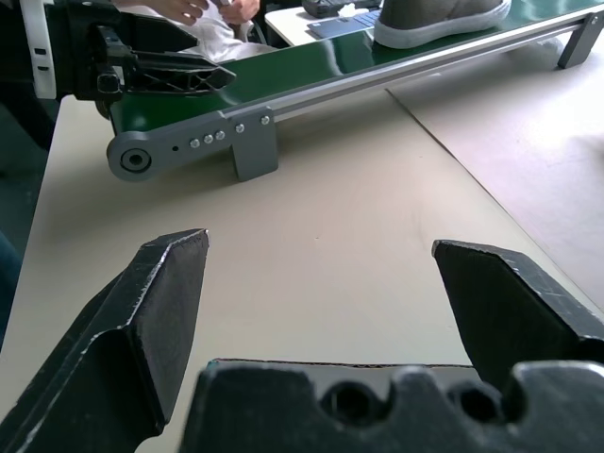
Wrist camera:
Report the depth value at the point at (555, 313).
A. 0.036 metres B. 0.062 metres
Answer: B
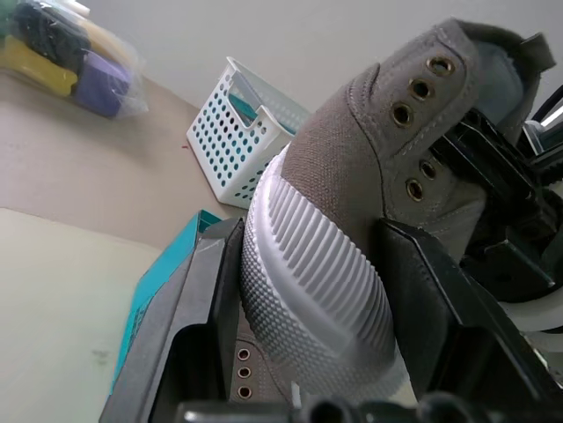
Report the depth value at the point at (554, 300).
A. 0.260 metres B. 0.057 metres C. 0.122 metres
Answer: C
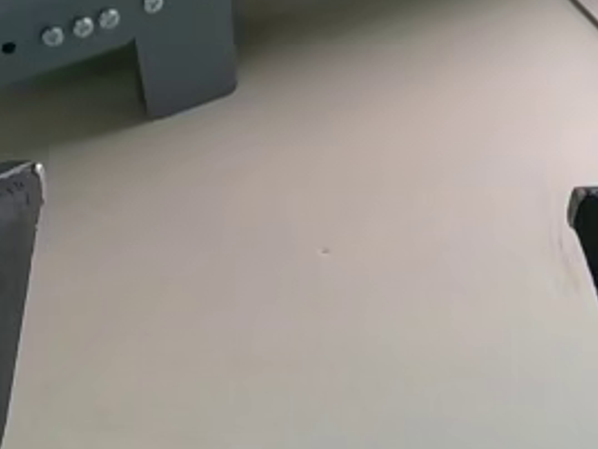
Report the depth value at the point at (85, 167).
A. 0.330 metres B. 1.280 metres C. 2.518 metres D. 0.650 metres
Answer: A
